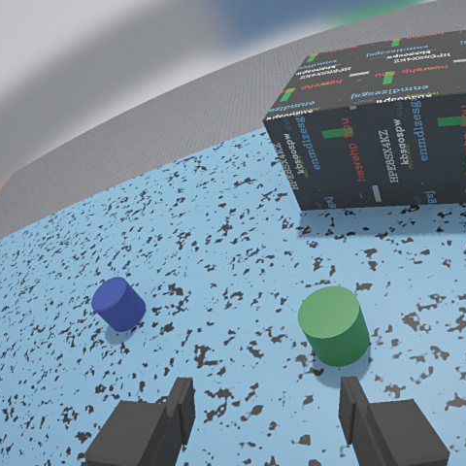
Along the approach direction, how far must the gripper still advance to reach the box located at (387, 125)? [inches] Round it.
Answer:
about 5 in
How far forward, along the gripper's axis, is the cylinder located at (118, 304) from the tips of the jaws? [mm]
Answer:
about 170 mm
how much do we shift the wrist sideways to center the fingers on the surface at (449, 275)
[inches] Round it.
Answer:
5 in right
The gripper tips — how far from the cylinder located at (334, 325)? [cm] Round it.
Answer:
about 8 cm
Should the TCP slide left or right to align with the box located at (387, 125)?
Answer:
right
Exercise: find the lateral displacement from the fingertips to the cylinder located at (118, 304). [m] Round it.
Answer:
0.12 m left
